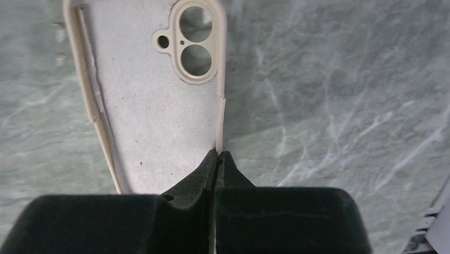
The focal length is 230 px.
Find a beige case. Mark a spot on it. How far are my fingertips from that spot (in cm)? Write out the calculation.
Where the fingertips would meet: pixel (220, 154), depth ≈ 14.9 cm
Beige case: pixel (155, 105), depth ≈ 14.4 cm
Ahead = object depth - fingertip depth = 14.4 - 14.9 = -0.5 cm
Right of the fingertips ≈ -4.1 cm
Down from the fingertips ≈ -3.1 cm
Total distance = √(ahead² + right² + down²) = √((-0.5)² + (-4.1)² + (-3.1)²) = 5.2 cm
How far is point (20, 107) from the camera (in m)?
0.14
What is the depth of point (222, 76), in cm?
13.4
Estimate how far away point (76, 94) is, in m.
0.14
